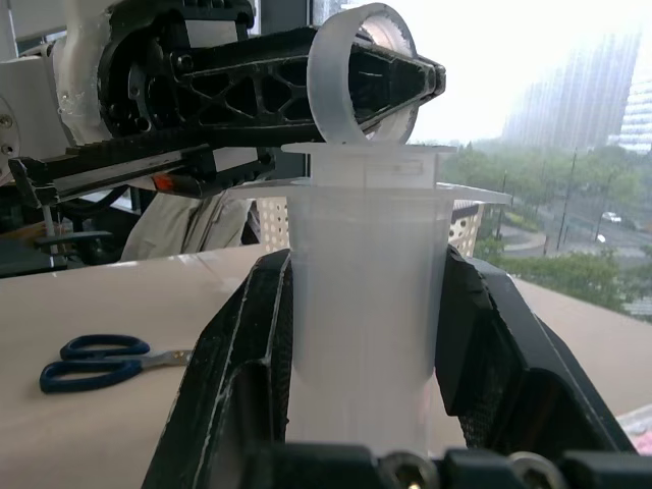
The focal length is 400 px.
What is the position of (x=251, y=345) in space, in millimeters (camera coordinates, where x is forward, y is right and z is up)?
(63, -11, -16)

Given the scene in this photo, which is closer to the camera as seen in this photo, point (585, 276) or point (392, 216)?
point (392, 216)

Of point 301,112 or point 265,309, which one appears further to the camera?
point 301,112

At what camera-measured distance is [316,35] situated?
8.9 cm

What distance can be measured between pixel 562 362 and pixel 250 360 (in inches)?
1.86

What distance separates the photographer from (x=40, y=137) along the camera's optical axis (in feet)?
0.51

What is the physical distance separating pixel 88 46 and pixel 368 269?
4.42 inches

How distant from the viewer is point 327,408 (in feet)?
0.29

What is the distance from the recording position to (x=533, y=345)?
61 millimetres

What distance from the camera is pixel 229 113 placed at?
10.9 centimetres

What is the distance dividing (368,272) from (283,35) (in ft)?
0.21

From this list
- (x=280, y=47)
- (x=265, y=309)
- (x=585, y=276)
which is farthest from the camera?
(x=585, y=276)

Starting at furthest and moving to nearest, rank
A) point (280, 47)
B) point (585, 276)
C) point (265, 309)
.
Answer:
1. point (585, 276)
2. point (280, 47)
3. point (265, 309)

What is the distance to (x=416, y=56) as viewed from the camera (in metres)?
0.10

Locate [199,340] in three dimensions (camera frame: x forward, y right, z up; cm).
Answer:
(6.6, -2.0, -1.6)

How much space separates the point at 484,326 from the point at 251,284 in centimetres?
4.4

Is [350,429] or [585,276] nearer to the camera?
[350,429]

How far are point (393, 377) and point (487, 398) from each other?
24 mm

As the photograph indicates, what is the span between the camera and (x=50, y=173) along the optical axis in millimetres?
93

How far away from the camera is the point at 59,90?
0.12 meters

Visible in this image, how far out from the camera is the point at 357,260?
0.08 meters

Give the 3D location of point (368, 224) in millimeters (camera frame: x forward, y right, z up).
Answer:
(80, 9, 4)

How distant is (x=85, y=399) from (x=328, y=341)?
0.29m
